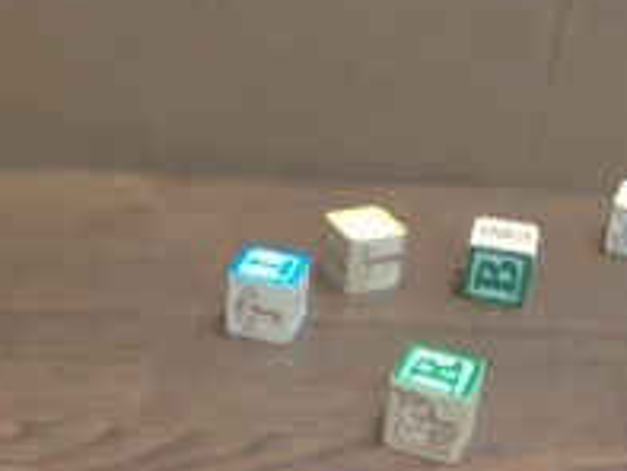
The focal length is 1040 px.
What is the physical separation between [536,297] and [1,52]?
346 millimetres

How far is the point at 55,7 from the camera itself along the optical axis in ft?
1.996

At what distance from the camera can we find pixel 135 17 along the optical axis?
0.609 meters

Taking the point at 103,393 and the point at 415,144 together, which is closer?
the point at 103,393

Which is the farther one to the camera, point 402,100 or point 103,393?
point 402,100

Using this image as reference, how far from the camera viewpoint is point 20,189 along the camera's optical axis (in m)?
0.591

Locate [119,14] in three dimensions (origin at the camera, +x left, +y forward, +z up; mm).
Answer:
(116, 609, 130)

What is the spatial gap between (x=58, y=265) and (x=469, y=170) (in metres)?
0.266

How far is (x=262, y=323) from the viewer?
458mm

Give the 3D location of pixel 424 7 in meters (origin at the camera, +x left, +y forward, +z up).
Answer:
(-0.060, 0.604, 0.127)

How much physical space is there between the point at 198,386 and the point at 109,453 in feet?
0.189

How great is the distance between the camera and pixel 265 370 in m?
0.439

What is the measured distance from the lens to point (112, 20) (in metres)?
0.610

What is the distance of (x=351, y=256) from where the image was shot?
49.5cm

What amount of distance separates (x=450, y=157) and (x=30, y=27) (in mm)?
265

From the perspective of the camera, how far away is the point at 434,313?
19.37 inches

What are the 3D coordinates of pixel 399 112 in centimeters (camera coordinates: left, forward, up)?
(-4.9, 63.1, 7.2)

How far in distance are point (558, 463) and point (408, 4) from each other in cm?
30.0

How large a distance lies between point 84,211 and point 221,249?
0.286ft

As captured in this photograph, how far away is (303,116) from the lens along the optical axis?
24.96 inches
